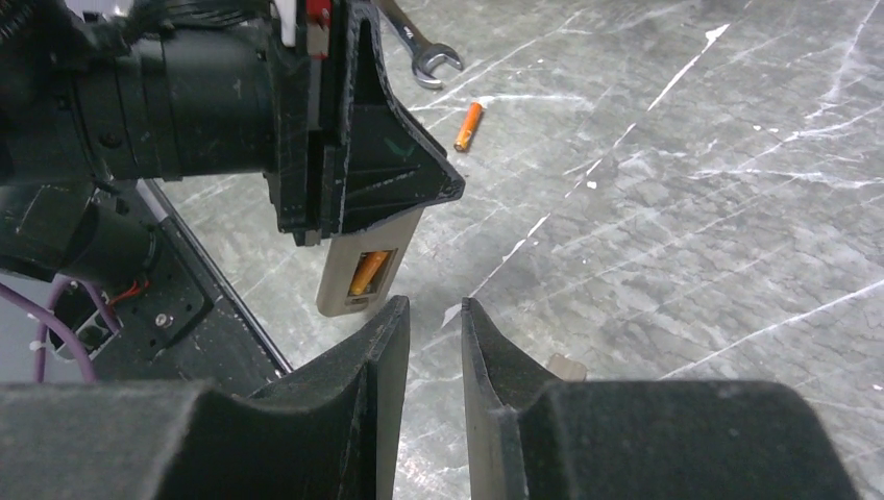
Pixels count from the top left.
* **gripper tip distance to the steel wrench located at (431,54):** 0.328 m
